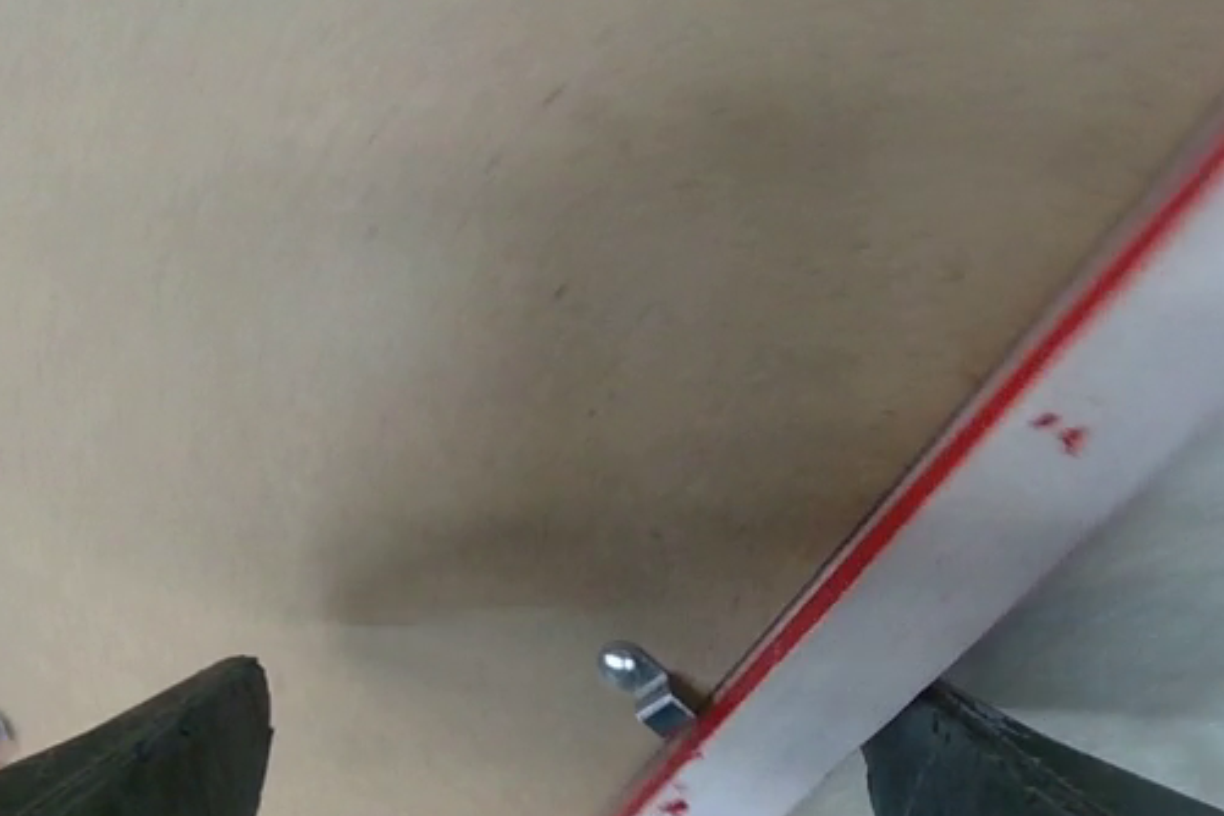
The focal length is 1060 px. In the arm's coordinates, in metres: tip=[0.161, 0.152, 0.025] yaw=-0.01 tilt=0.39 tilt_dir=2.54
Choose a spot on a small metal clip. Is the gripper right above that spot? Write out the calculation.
Small metal clip: pixel (629, 670)
Going straight down, the gripper lands at: (589, 630)
Error right in the image ≈ 0.006 m
Error up in the image ≈ -0.006 m
Image right, in the arm's axes = (cos(yaw), sin(yaw)) = (cos(-0.01), sin(-0.01)) = (1.000, -0.010)
Image up, in the arm's axes = (-sin(yaw), cos(yaw)) = (0.010, 1.000)
Move = error right × image right + error up × image up = 0.006 × (1.000, -0.010) + (-0.006) × (0.010, 1.000) = (0.006, -0.006) m
Target = tip + move = (0.161, 0.152) + (0.006, -0.006) = (0.167, 0.146) m
Length of the move = √(0.006² + (-0.006)²) = 0.008 m
Lined up (within 0.02 m)? 0.008 < 0.02, so yes
